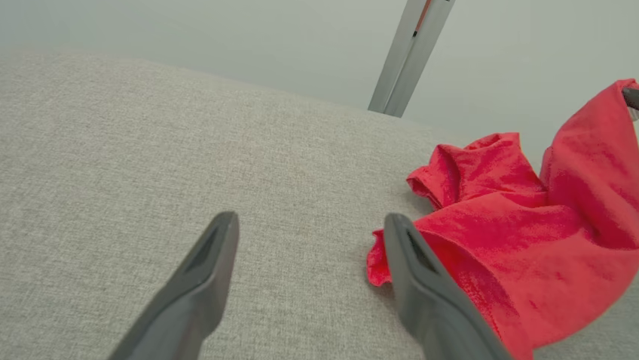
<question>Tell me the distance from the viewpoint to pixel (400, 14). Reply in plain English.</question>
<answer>Depth: 65.9 centimetres.</answer>
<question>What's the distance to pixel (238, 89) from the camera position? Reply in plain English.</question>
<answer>Looks like 39.1 centimetres.</answer>
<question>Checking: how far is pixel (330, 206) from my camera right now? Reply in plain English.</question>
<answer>Somewhere near 25.8 centimetres.</answer>
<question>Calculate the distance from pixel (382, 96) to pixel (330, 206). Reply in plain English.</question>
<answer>53.5 centimetres</answer>
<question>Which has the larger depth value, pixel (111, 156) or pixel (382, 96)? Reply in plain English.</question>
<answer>Pixel (382, 96) sits farther back.</answer>
